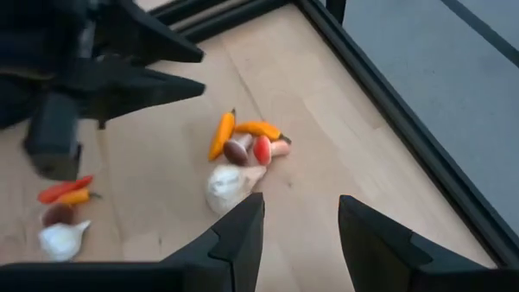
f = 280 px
jaw tip to the red pepper stick distance: 31 cm
the small red-capped mushroom @ (x=268, y=149) lateral offset from the jaws: 2 cm left
the small red-capped mushroom @ (x=268, y=149) approach depth from the jaw tips: 16 cm
